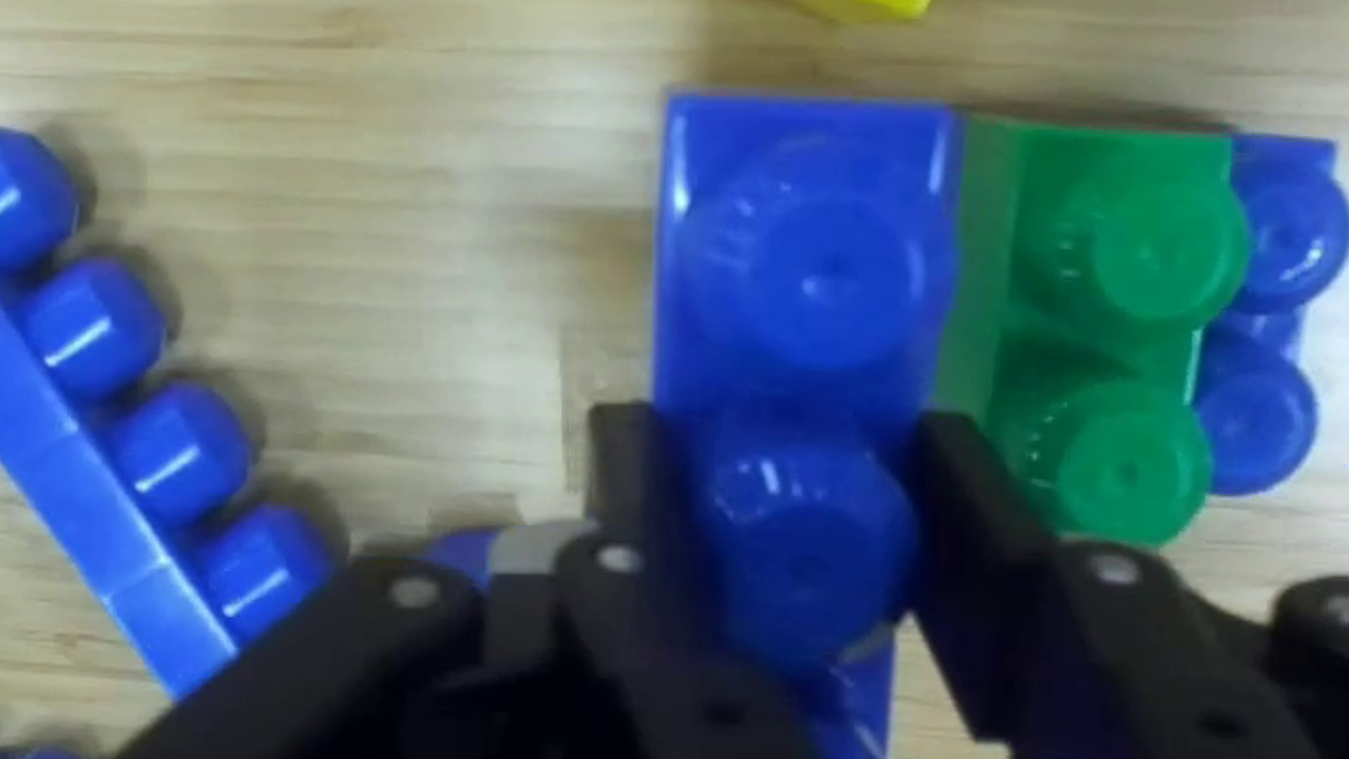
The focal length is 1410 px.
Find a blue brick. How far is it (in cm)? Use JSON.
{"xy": [1257, 405], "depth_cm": 22.7}
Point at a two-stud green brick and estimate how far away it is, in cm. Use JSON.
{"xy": [1104, 232], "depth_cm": 19.6}
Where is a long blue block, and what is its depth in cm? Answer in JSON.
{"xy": [39, 342], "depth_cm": 28.3}
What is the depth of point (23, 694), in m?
0.331
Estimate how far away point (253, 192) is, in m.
0.302
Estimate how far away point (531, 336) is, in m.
0.303
